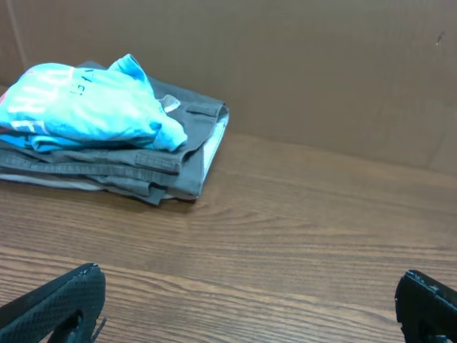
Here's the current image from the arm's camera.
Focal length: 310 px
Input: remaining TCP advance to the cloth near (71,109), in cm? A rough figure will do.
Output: The cloth near (71,109): 25 cm.
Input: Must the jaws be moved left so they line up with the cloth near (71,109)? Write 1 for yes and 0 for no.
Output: 1
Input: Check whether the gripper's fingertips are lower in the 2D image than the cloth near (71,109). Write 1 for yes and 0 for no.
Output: 1.
